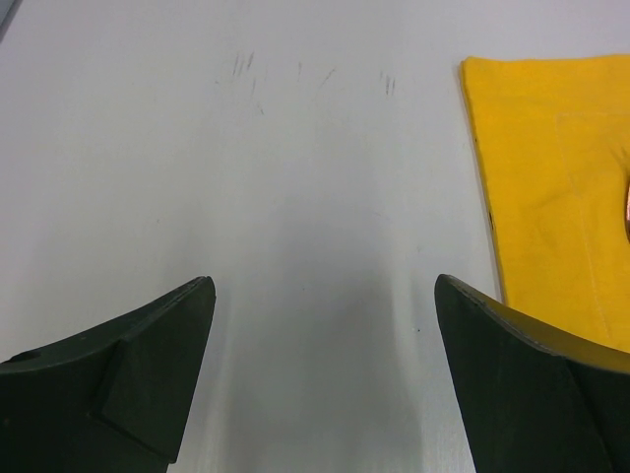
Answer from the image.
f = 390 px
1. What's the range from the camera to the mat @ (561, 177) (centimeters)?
20.6 cm
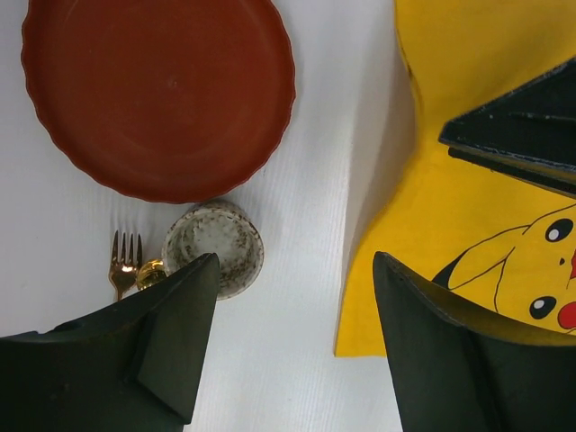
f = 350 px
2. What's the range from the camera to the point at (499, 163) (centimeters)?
22.3 cm
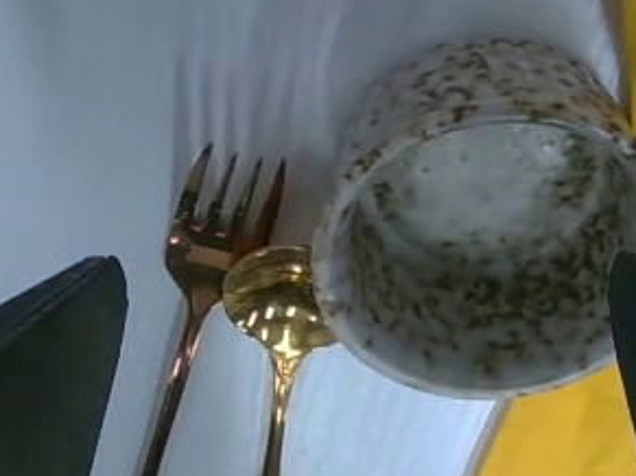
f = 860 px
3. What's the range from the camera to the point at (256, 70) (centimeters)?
18.3 cm
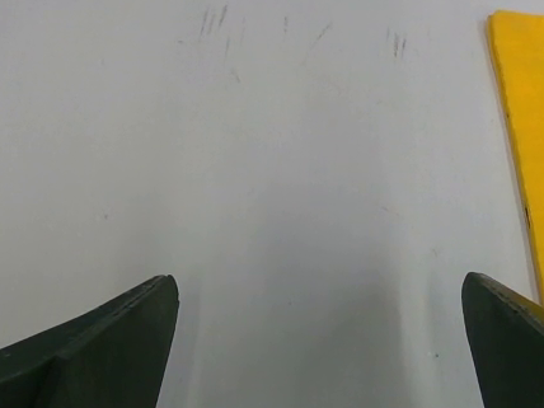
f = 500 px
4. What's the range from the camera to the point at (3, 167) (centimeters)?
22.9 cm
